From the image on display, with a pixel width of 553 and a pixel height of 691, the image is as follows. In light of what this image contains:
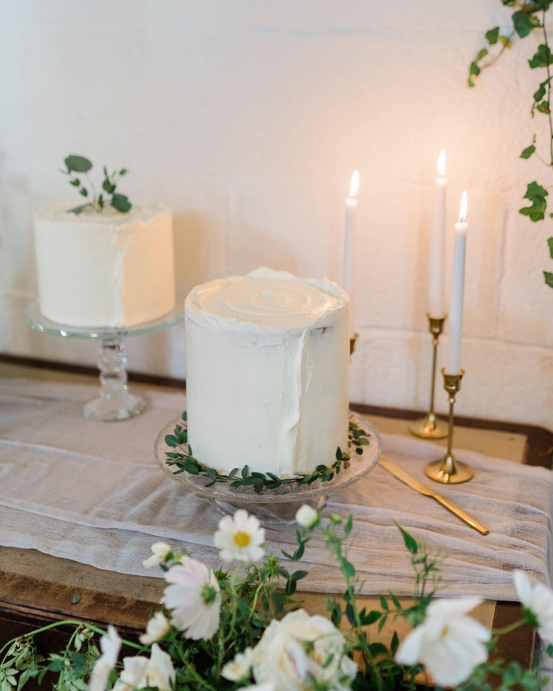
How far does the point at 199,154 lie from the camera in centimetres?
111

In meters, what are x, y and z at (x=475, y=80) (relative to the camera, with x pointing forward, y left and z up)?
(0.96, -0.26, 0.35)

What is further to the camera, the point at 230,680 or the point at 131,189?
the point at 131,189

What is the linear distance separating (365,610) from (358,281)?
0.62m

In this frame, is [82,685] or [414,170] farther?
[414,170]

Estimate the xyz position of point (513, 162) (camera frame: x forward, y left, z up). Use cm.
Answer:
(98, -32, 25)

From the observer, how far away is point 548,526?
833mm

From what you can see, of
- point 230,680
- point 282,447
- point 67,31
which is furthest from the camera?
point 67,31

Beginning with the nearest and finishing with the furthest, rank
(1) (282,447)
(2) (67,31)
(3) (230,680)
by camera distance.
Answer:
(3) (230,680) < (1) (282,447) < (2) (67,31)

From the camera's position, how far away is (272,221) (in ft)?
3.61

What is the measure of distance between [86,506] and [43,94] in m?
0.68

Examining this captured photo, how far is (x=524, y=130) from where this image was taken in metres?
0.96

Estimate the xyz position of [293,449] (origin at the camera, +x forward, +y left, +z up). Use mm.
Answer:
(748, -18, -108)

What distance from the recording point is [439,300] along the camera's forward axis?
3.27 feet

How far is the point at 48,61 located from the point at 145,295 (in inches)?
16.9

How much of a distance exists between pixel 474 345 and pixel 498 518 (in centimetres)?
32

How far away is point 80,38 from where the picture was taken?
110 centimetres

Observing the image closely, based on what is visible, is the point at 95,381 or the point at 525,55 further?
the point at 95,381

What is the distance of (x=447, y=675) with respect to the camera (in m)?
0.44

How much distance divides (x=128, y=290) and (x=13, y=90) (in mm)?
437

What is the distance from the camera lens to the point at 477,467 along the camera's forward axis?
3.09 feet

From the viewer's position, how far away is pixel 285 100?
1041 mm

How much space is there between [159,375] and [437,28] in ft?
2.29
